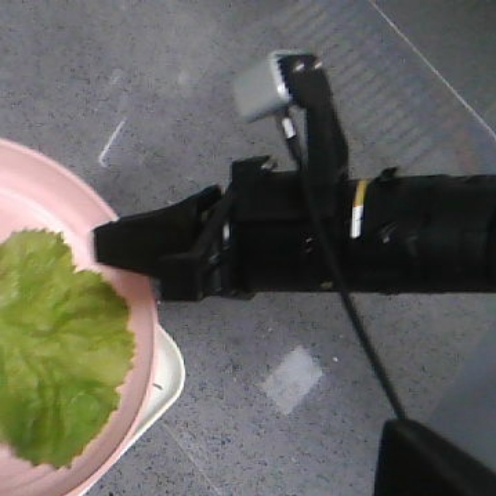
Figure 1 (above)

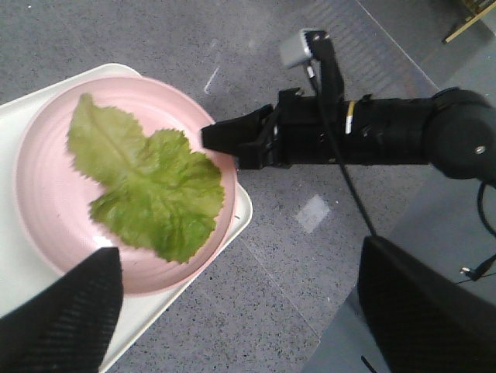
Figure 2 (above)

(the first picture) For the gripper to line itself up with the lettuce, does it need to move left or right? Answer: left
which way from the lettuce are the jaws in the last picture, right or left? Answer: right
